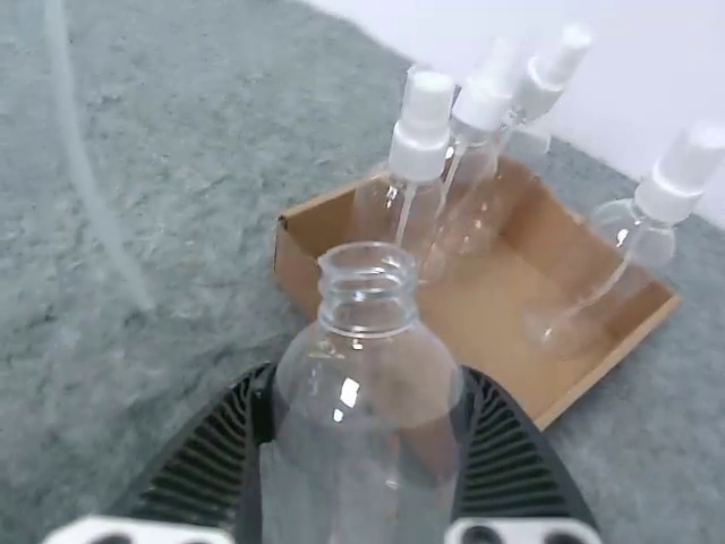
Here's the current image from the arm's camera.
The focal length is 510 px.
what is distance of the point at (195, 221) to the camera
Report lengths in cm. 29.1 centimeters
what is distance of the point at (459, 350) to the camera
Report lengths in cm. 26.5 centimeters
what is distance of the open bottle located at (365, 341) to the camera
Report lengths in cm. 11.5 centimeters
what is distance of the point at (169, 490) to the camera
Report lengths in cm. 8.3 centimeters
what is distance of the point at (172, 515) to the camera
Report lengths in cm. 7.9 centimeters
what is distance of the point at (344, 407) to the camera
Report lengths in cm. 11.3 centimeters
The point at (24, 296) is how far from the camera? Report lengths in cm. 24.7 centimeters
Could you check if the point at (74, 449) is closer to the camera than 9 centimeters? Reply YES or NO. NO
